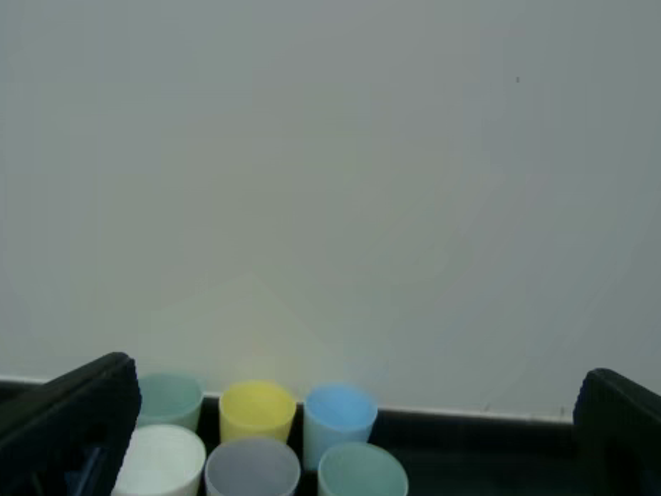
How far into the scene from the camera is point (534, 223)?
0.476 metres

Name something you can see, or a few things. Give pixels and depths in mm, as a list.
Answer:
- pale wall [344,161]: 445 mm
- white cup [158,463]: 386 mm

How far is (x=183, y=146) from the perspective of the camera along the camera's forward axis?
43.5 centimetres

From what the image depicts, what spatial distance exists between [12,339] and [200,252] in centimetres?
22.9

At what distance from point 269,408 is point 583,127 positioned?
42.5 centimetres

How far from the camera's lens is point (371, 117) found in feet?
1.424

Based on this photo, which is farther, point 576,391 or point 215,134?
point 576,391

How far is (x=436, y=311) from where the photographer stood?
49.6 cm

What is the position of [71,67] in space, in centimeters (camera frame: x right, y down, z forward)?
(-23.0, -16.1, 41.1)

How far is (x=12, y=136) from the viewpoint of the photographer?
42.7 cm

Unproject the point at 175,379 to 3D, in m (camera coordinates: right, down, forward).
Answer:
(-0.160, 0.137, 0.478)

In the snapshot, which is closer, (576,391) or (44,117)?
(44,117)

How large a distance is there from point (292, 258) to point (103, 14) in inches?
10.82

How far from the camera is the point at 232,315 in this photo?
0.491 meters

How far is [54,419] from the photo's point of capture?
0.071m

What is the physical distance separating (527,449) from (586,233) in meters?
0.268

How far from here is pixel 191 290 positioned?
0.480 metres
